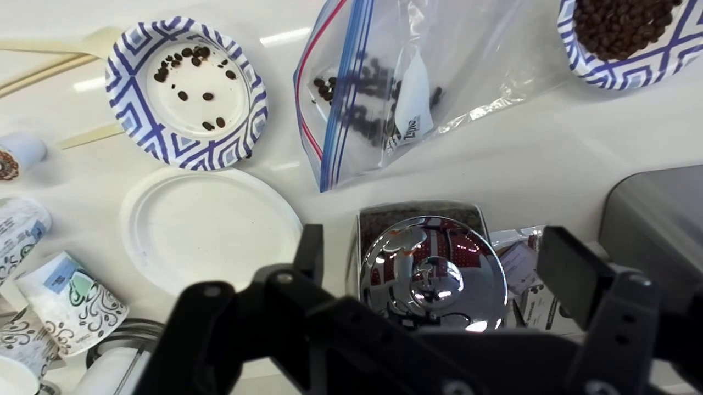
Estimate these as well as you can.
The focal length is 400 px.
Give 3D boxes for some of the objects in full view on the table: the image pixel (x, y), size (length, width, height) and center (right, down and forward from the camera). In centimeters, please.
- blue patterned paper bowl: [183, 90], [14.4, 14.1, 3.7], [-15.6, -10.2, 40.3] cm

